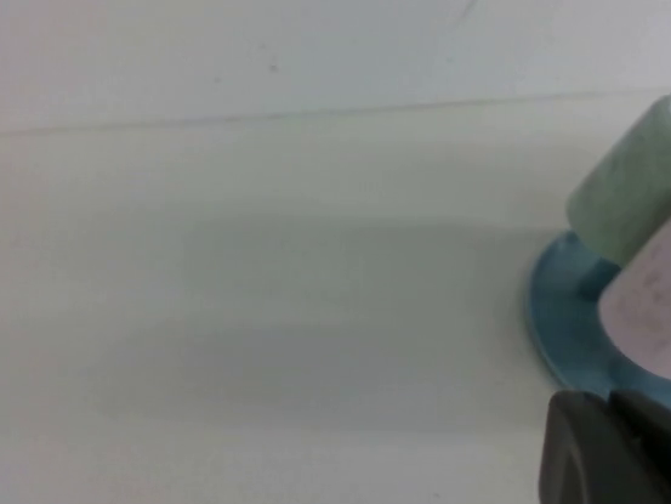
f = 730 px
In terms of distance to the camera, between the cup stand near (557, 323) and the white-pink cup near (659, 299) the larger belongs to the cup stand.
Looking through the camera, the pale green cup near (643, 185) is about 41.6 cm away.
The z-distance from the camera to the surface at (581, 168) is 62.8 cm.
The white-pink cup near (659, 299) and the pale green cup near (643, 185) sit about 6.8 cm from each other.
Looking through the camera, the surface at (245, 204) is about 54.6 cm away.
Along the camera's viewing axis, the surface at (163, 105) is 57.0 cm out.
